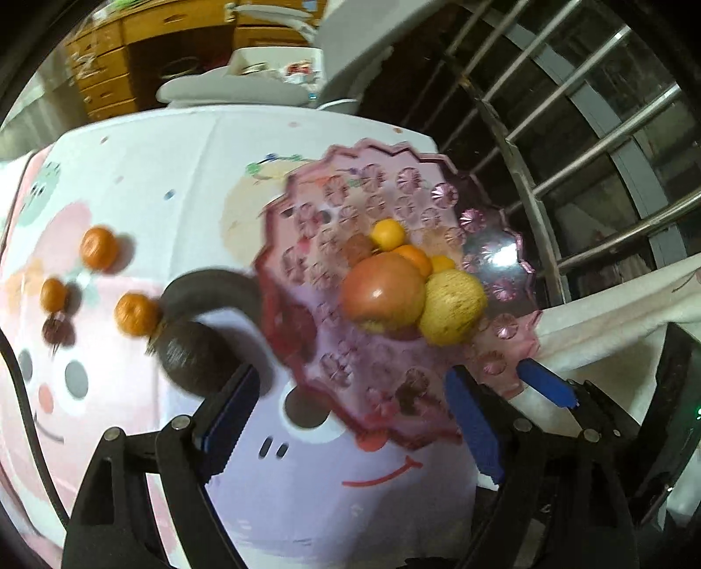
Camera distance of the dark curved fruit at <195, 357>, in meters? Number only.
0.16

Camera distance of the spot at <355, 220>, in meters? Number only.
0.25

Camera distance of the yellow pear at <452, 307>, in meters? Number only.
0.20

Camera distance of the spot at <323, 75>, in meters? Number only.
0.43

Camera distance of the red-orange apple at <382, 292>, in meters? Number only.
0.20

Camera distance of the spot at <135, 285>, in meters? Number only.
0.20

